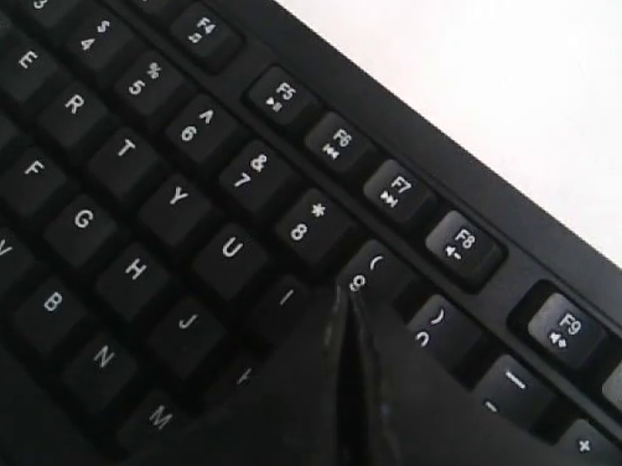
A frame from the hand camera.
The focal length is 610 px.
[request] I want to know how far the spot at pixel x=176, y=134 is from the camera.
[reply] 0.153 metres
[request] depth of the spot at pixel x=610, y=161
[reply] 0.157 metres
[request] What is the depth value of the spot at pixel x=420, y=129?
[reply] 0.147 metres
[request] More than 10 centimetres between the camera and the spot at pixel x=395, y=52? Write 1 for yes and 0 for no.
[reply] 1
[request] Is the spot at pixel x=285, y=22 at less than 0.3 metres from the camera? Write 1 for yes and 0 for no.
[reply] 1
